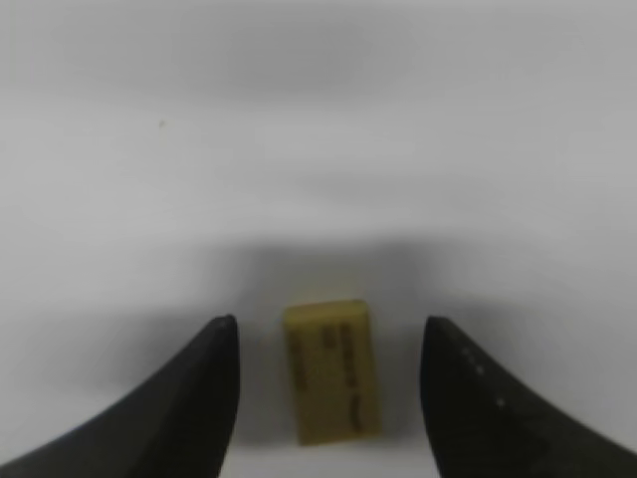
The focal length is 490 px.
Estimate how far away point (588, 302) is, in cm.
12.8
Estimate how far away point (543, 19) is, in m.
0.124
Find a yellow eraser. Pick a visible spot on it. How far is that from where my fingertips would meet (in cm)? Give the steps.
Where the fingertips would meet: pixel (329, 366), depth: about 12.0 cm
Yellow eraser: pixel (328, 336), depth: about 11.6 cm
Forward = object depth - fingertip depth = 11.6 - 12.0 = -0.4 cm
Right of the fingertips: about 0.0 cm
Down from the fingertips: about -0.8 cm
Distance = sqrt(forward^2 + right^2 + down^2) = sqrt((-0.4)^2 + 0.0^2 + (-0.8)^2) = 0.9 cm
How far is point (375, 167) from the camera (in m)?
0.124
